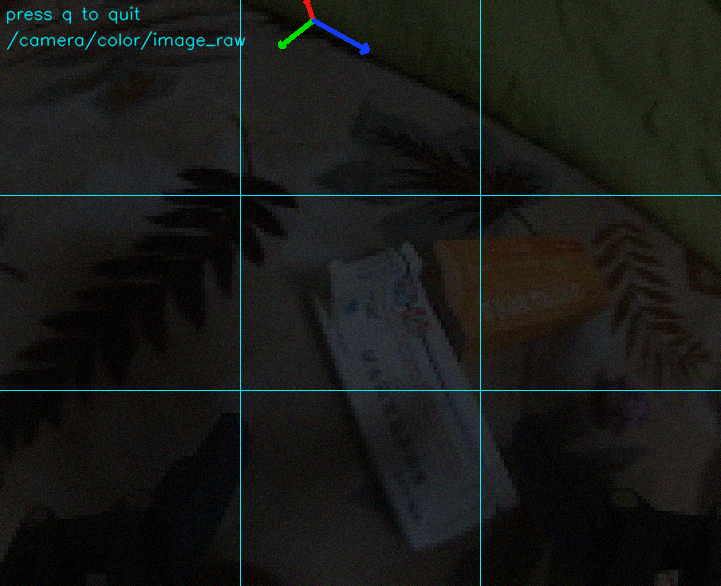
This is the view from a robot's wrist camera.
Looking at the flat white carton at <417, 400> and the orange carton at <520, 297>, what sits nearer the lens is the flat white carton.
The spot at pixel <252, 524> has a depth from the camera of 12.4 centimetres.
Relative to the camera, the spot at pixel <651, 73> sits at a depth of 26.3 centimetres.
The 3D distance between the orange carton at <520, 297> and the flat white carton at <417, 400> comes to 7.1 centimetres.
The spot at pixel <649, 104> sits 27.0 centimetres from the camera.
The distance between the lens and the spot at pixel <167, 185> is 16.8 centimetres.
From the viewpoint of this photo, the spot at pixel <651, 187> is 26.7 centimetres away.
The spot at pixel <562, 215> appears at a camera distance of 25.3 centimetres.
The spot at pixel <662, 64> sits 26.4 centimetres from the camera.
